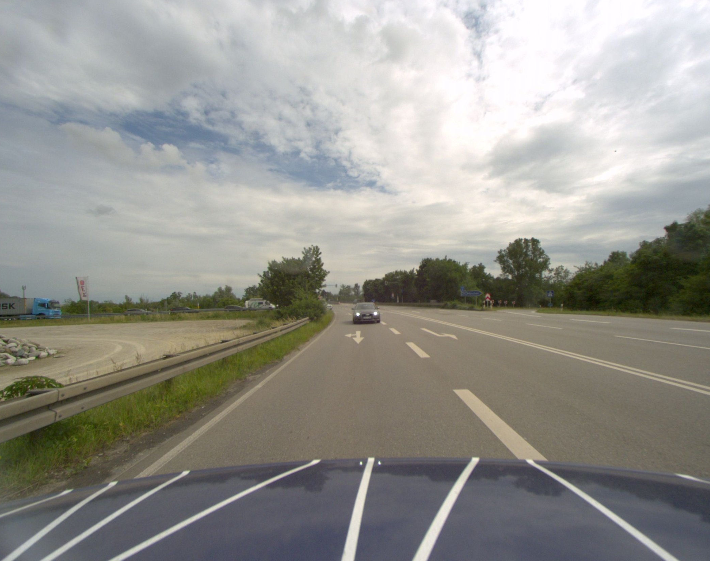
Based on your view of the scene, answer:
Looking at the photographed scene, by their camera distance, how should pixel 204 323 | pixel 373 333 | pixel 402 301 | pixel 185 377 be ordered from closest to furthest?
pixel 185 377
pixel 373 333
pixel 204 323
pixel 402 301

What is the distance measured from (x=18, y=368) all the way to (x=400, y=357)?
21645mm

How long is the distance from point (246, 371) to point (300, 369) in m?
1.24

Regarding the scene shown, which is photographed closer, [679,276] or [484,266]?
[679,276]

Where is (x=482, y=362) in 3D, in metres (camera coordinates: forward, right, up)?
(7.42, 3.20, -2.04)

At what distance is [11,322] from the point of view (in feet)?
180

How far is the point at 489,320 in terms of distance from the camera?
64.1 ft

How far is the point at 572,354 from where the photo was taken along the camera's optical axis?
782 centimetres

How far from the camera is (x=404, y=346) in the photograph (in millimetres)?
10440

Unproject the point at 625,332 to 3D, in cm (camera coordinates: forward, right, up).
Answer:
(1134, 1058, -203)

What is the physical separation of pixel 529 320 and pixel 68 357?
29.3 metres

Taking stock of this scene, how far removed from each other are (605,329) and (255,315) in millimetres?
56235

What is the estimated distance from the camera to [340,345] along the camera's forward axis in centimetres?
1153

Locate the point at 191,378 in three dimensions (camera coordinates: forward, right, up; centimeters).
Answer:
(509, -264, -160)

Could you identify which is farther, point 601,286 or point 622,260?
point 622,260

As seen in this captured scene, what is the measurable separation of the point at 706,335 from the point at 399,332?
11294mm

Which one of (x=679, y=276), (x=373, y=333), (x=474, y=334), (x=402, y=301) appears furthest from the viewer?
(x=402, y=301)

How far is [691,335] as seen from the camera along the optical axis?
9886 mm

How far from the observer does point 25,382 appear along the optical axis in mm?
14237

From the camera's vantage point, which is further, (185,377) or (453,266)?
(453,266)

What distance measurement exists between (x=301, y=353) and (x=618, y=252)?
2654 inches

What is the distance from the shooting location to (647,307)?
1161 inches

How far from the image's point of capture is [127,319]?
181 ft
